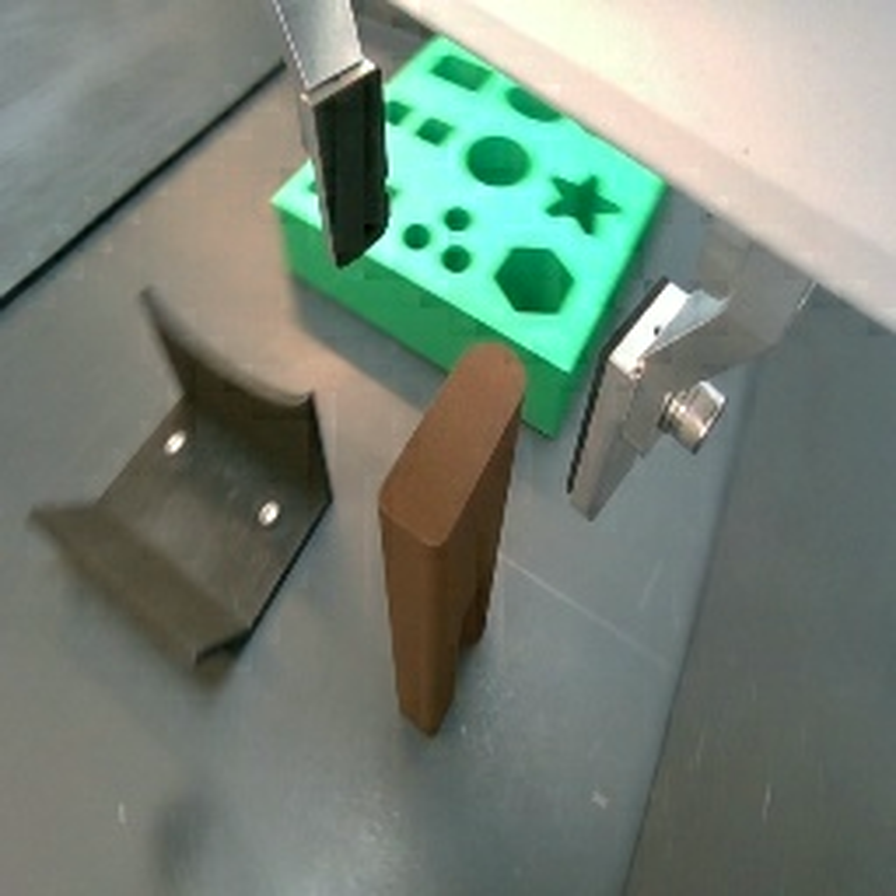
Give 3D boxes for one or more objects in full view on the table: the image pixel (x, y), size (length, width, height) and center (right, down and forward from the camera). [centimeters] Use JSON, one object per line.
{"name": "brown wooden block", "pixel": [442, 505], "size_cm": [6.4, 2.6, 15.1], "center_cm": [0.2, 4.3, 23.0]}
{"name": "black metal bracket", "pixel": [197, 533], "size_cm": [11.9, 10.4, 6.1], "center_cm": [-14.4, 2.0, 29.7]}

